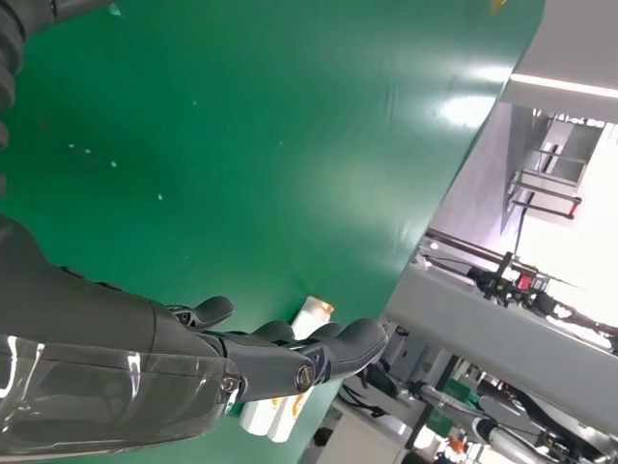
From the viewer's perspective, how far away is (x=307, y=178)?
0.397 metres

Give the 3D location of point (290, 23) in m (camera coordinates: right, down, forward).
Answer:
(-0.014, -0.156, 0.313)

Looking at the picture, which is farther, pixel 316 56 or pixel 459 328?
pixel 459 328

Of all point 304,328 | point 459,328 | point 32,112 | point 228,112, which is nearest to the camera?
point 32,112

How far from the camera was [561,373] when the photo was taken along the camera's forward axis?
100.4 cm

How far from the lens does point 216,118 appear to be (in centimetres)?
29.0

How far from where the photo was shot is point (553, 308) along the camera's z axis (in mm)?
1193

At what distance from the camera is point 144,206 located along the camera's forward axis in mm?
268

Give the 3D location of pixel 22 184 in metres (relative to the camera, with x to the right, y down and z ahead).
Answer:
(-0.147, -0.025, 0.206)

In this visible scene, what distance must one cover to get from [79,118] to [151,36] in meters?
0.062

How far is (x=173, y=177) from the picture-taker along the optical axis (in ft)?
0.912

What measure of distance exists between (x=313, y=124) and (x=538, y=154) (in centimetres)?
321.5

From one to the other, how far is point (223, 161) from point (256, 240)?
0.087 meters

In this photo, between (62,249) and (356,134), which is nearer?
(62,249)

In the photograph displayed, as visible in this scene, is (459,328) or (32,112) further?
(459,328)

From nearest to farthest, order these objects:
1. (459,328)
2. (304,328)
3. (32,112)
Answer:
(32,112), (304,328), (459,328)

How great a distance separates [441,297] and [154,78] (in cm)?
107.3

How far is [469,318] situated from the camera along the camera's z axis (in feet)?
3.702

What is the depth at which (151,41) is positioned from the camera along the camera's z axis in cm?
23.4

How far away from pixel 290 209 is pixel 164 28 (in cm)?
19.5

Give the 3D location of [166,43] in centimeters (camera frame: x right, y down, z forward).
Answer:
(-8.4, -11.0, 24.1)

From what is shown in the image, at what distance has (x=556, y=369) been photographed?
1.012 meters

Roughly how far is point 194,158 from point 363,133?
220 mm
